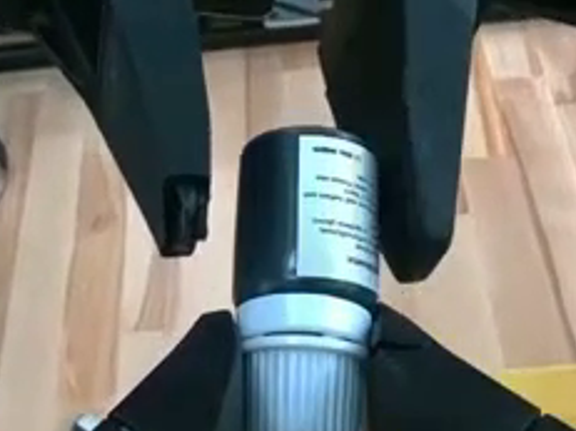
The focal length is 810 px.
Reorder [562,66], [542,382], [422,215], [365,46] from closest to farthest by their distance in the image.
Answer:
1. [422,215]
2. [365,46]
3. [542,382]
4. [562,66]

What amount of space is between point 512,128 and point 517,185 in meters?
0.059

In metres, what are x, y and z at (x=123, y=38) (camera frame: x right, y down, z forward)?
(-0.021, -0.022, 0.102)

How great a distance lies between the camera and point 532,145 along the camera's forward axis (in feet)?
2.159

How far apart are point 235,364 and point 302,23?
2.182 feet

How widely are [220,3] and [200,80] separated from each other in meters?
0.075

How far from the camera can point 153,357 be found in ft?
1.860

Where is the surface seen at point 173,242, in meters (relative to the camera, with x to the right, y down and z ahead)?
(-0.014, 0.003, 0.098)

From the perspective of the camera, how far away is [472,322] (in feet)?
1.870

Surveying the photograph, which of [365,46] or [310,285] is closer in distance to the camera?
[310,285]

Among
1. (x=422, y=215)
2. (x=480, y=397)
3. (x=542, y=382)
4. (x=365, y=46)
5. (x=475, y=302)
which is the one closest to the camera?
(x=480, y=397)

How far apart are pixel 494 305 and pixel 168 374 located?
519 mm

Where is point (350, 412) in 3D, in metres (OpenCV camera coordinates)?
(0.007, 0.023, 0.095)

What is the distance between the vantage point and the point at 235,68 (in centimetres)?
72.9

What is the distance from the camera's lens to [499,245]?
605mm

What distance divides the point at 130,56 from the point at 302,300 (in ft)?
0.122

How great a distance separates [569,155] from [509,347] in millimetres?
178

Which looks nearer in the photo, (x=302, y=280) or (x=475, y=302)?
(x=302, y=280)

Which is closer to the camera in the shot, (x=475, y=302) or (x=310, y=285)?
(x=310, y=285)

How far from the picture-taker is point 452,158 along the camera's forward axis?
10.6 cm

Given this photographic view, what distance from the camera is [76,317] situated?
589 millimetres

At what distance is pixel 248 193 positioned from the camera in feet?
0.343

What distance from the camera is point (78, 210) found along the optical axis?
25.43 inches
